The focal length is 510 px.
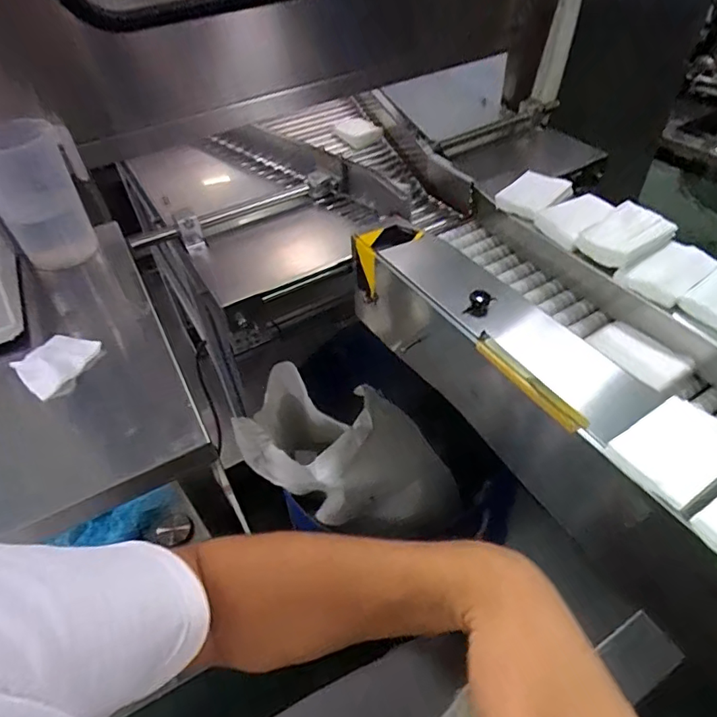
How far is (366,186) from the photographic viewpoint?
2.965 feet

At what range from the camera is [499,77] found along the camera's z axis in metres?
1.095

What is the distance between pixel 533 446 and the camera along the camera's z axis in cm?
104.2

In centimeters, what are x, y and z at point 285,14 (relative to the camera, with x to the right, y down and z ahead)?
(-10.9, -51.6, 76.8)

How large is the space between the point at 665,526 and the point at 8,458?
111.1 cm

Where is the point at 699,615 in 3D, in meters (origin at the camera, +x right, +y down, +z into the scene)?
(0.650, 0.490, 0.977)

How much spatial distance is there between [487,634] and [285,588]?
0.142 metres

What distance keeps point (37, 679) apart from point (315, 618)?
0.163 meters

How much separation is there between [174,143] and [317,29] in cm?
29.7

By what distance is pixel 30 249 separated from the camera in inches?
27.78

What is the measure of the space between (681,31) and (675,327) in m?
0.851

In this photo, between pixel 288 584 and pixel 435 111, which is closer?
pixel 288 584

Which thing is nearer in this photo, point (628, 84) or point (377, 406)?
point (377, 406)

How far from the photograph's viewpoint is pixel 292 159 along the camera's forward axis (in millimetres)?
1029

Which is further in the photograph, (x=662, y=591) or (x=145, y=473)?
(x=662, y=591)

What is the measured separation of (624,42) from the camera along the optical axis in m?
1.027

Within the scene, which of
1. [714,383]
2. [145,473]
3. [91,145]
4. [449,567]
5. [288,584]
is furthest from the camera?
[91,145]

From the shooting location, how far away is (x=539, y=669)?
0.804ft

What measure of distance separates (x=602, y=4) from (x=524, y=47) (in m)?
0.150

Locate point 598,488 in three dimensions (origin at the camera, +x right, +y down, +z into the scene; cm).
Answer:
(48.5, 26.4, 104.0)

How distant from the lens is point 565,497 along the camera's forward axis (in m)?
1.064

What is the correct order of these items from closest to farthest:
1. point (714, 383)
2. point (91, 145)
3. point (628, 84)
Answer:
point (714, 383), point (91, 145), point (628, 84)

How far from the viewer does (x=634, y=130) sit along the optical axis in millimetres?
1210
